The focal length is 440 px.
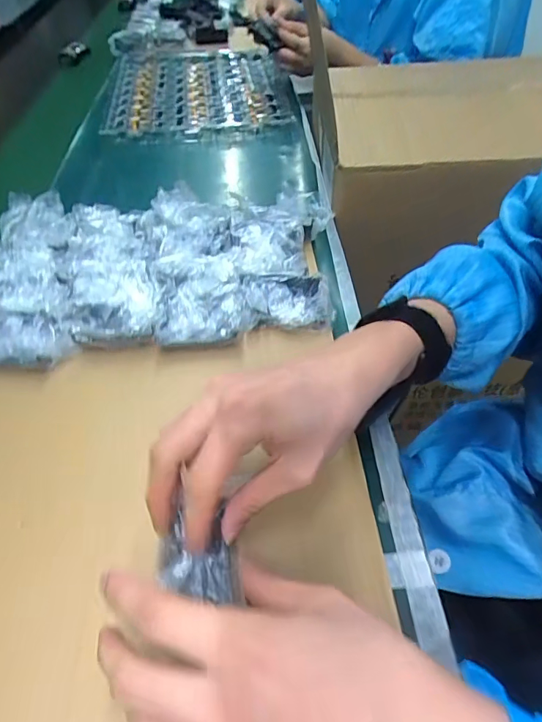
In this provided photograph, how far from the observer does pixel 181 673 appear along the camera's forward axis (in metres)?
0.176

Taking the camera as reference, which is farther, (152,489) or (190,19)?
(190,19)

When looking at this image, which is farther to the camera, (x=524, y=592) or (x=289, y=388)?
(x=524, y=592)

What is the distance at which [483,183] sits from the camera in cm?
49.3

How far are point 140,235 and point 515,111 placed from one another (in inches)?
19.73

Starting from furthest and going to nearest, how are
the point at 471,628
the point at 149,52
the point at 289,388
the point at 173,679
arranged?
the point at 149,52
the point at 471,628
the point at 289,388
the point at 173,679

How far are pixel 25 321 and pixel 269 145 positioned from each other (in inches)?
18.74

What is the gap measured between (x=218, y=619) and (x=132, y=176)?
61.5 cm

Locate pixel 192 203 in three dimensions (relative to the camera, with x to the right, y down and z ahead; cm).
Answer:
(-8.5, -17.0, 47.9)

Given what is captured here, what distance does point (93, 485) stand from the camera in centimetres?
36.0

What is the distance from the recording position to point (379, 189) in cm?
49.1

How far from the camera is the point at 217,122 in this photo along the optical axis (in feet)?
2.300

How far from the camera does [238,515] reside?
256mm

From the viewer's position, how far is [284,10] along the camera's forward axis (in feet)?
2.692

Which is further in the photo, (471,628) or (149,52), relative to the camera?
(149,52)

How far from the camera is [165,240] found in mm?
436

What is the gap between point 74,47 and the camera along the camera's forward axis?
35.78 inches

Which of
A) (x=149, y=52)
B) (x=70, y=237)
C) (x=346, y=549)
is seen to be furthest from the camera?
(x=149, y=52)

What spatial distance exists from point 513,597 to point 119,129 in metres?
0.750

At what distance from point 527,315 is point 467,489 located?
0.523 feet

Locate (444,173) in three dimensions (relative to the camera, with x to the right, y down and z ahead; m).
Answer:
(0.187, -0.202, 0.475)

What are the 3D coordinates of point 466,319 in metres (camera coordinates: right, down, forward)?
(0.134, -0.028, 0.301)

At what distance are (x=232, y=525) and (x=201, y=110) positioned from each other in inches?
28.01
